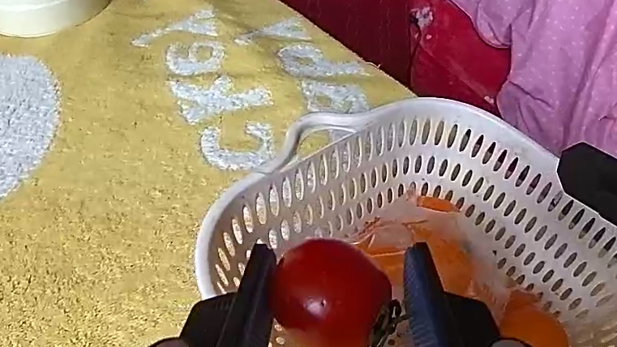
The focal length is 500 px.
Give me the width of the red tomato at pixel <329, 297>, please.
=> Approx. 3.0 cm
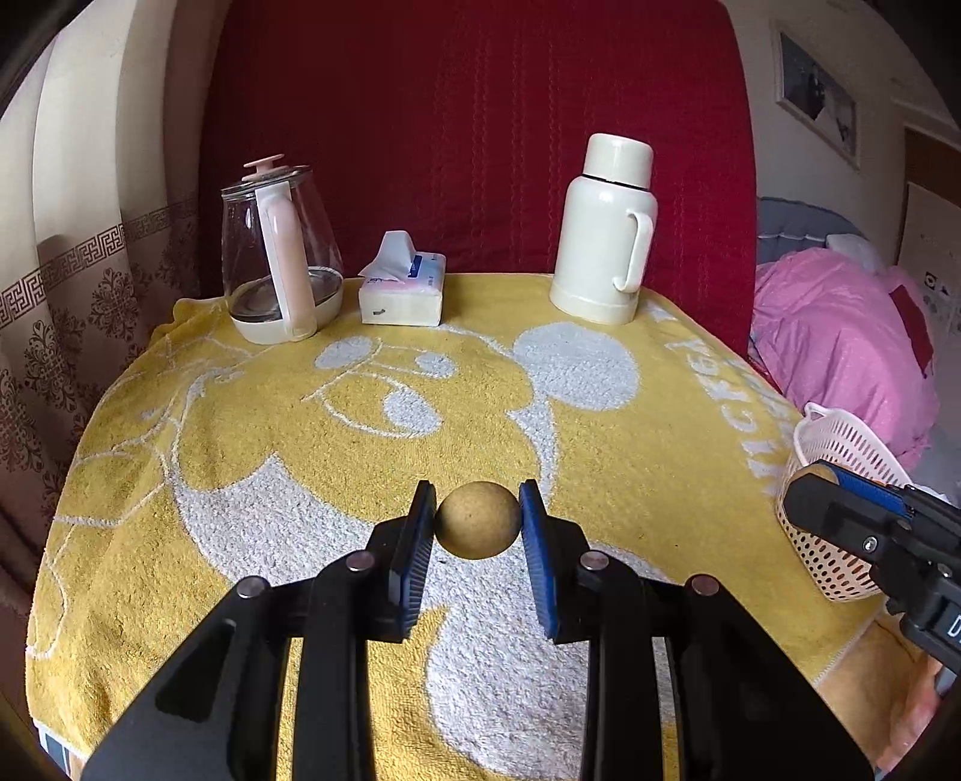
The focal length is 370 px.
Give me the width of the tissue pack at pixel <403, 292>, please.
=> Approx. 9.2 cm
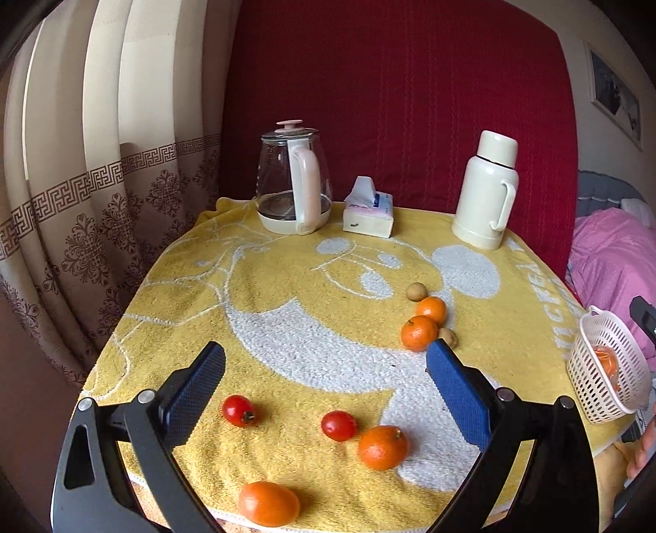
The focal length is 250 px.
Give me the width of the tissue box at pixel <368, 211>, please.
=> Approx. 9.4 cm
